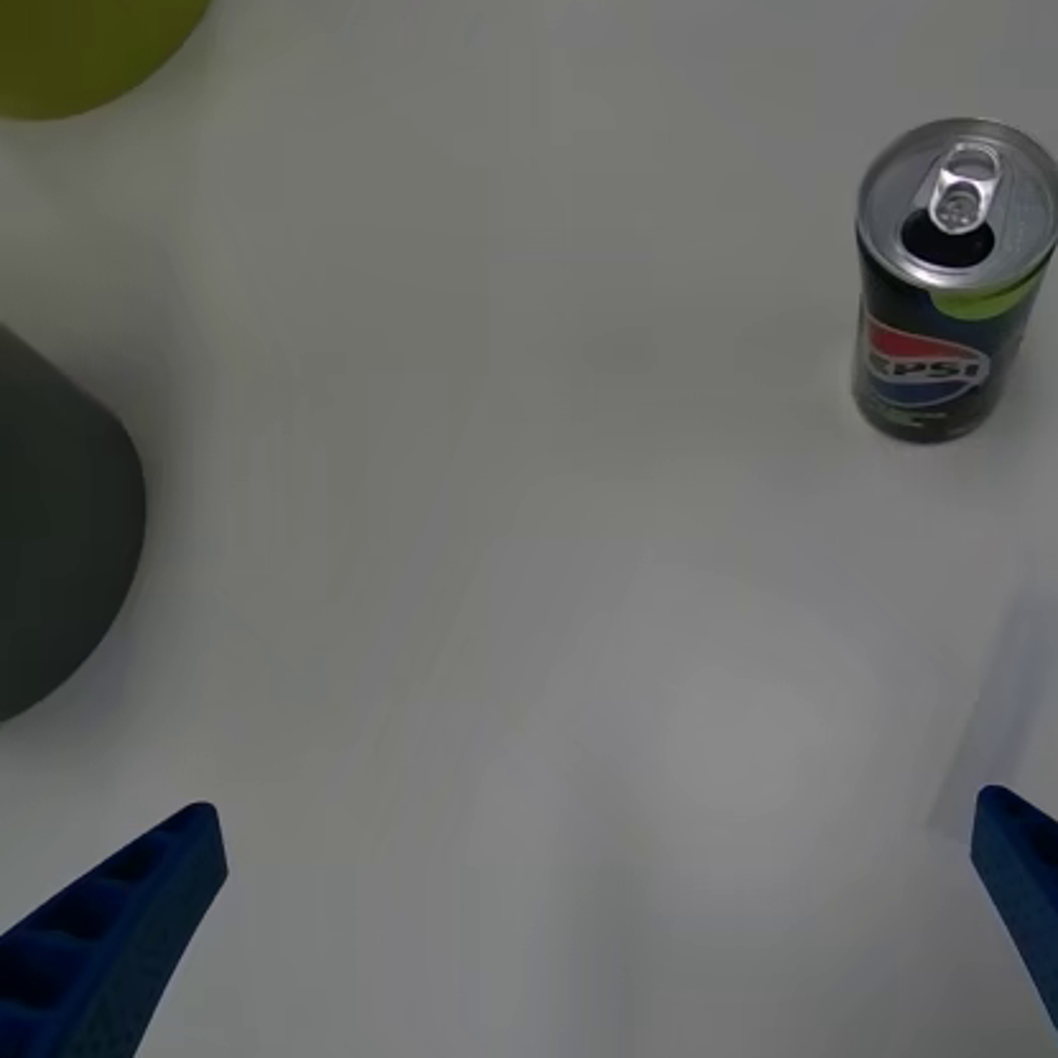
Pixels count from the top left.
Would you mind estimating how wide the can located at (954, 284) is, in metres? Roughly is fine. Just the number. 0.05
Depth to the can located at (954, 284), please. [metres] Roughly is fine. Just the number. 0.25
